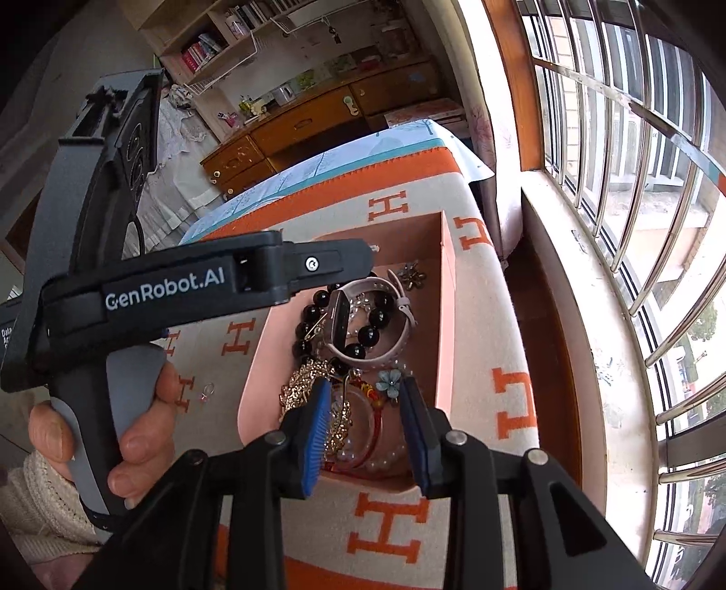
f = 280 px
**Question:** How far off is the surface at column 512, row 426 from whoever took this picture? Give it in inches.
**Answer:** 5.3 in.

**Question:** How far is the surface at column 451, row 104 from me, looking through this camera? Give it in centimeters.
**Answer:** 66.9 cm.

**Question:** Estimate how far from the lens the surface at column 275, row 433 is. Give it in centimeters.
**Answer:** 7.9 cm.

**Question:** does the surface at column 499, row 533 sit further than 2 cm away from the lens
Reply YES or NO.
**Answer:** YES.

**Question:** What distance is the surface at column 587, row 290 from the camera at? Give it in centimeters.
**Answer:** 47.1 cm.

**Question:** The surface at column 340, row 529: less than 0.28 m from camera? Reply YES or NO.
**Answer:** YES.

